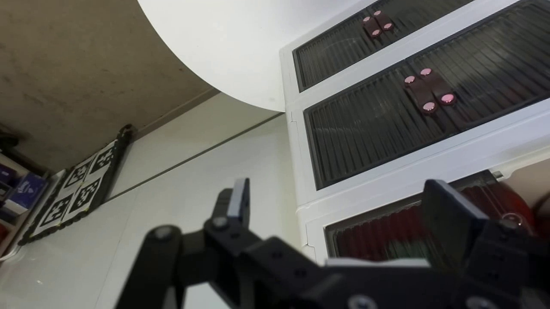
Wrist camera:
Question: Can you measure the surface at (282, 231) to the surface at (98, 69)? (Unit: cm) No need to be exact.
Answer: 142 cm.

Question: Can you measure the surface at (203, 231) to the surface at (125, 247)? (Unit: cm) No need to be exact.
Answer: 124 cm.

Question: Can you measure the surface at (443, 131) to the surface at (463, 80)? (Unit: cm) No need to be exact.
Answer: 10 cm.

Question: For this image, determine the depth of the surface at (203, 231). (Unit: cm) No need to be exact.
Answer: 12 cm.

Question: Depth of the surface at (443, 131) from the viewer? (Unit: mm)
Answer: 403 mm.

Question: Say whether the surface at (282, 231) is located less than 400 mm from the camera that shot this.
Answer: No.

